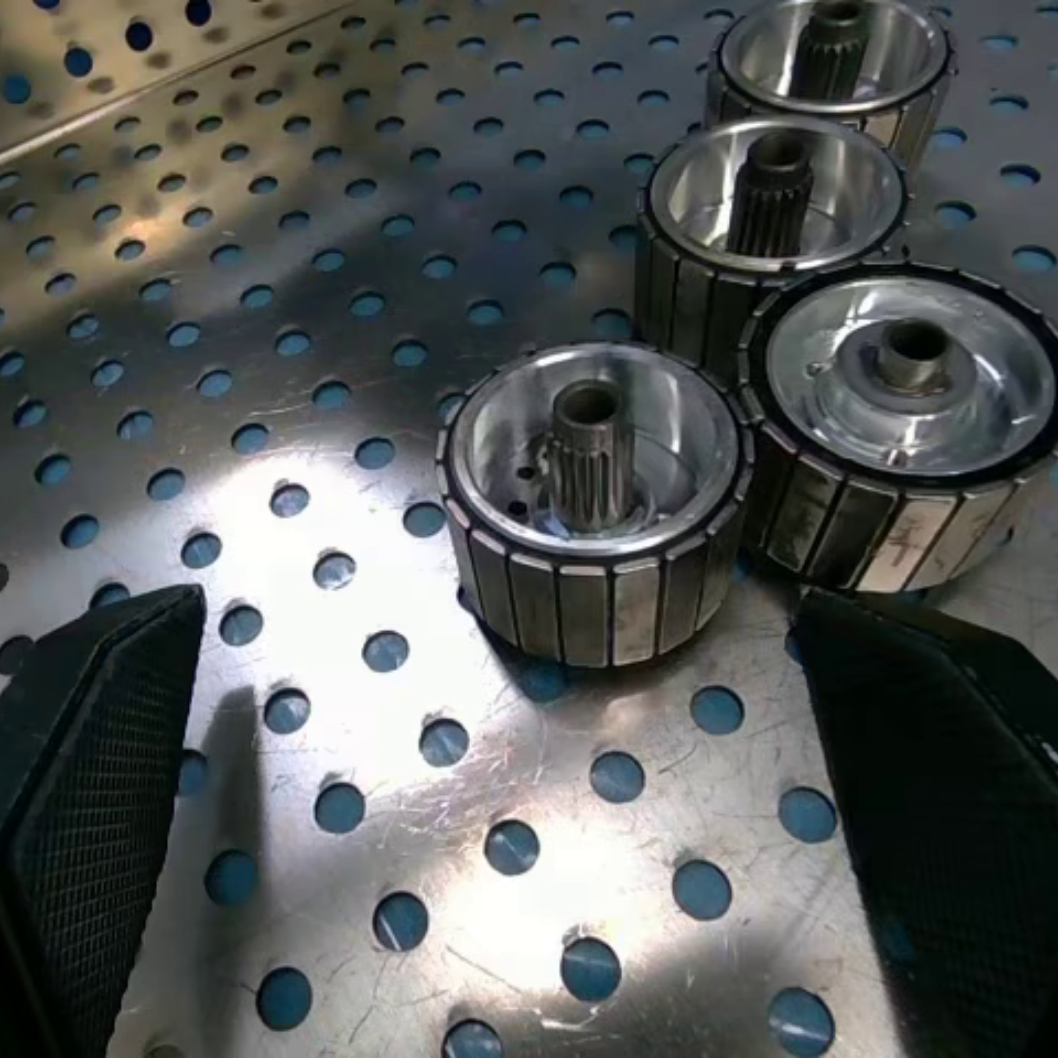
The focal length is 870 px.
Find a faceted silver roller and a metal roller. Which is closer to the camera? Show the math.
Faceted silver roller: at (865, 65), depth ≈ 14.0 cm
Metal roller: at (913, 397), depth ≈ 10.2 cm
Compare the depths: 10.2 < 14.0
Answer: metal roller
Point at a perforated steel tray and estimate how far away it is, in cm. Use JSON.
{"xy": [139, 329], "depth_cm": 16.1}
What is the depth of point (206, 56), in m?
0.203
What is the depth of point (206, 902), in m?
0.105
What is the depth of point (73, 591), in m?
0.132
